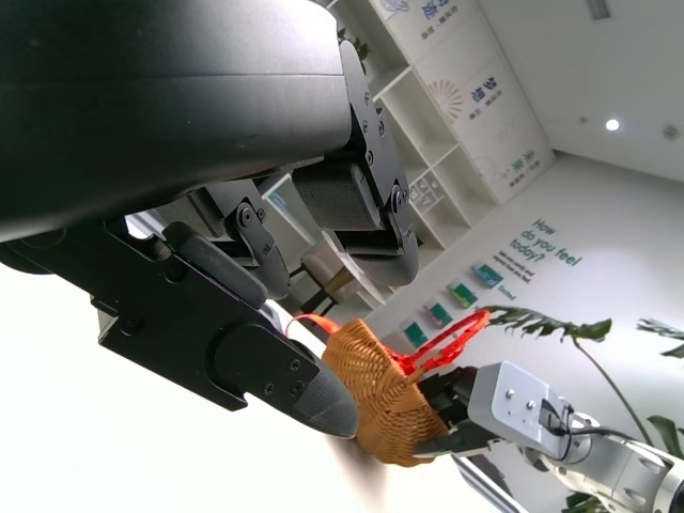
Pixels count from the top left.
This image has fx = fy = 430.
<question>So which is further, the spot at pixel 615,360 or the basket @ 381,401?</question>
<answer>The spot at pixel 615,360.</answer>
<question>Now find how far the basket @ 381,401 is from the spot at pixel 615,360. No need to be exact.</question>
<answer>9 feet.</answer>
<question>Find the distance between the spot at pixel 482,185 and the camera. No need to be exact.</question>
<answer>13 feet.</answer>
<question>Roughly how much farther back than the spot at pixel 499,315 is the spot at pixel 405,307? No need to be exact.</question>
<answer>6 feet.</answer>
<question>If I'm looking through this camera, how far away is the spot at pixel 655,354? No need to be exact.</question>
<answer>8 feet.</answer>
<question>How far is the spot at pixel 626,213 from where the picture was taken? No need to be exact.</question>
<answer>10 feet.</answer>
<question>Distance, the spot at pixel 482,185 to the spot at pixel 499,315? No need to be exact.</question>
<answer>7 feet.</answer>
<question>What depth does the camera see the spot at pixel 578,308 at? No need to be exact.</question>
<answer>10 feet.</answer>
